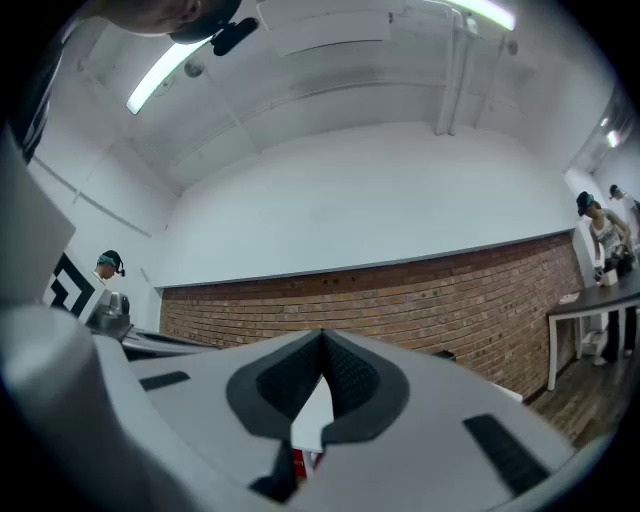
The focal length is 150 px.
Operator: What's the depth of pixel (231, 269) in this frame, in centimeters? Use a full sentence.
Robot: Pixel (231, 269) lies at roughly 114.4 cm from the camera.
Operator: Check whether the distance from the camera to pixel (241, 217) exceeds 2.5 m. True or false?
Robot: False.
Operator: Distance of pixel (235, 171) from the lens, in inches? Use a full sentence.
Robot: In this image, the depth of pixel (235, 171) is roughly 69.0 in.
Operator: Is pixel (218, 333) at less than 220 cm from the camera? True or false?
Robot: True.
